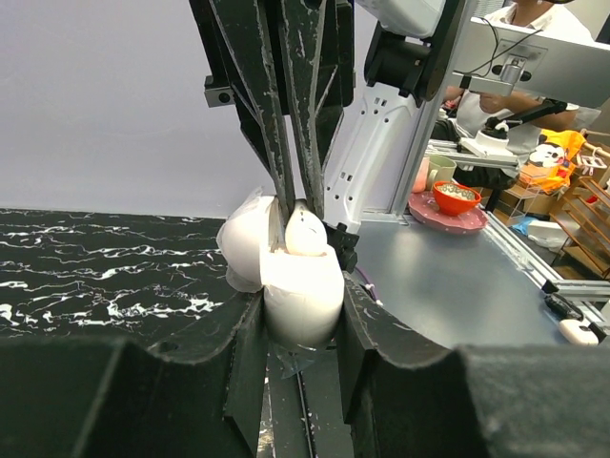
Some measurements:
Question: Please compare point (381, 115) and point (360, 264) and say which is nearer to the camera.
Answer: point (381, 115)

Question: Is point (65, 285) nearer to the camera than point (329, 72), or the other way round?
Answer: point (329, 72)

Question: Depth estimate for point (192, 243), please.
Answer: roughly 26 inches

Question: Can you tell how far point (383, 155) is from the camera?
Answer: roughly 19 inches

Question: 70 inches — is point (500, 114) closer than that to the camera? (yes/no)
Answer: yes

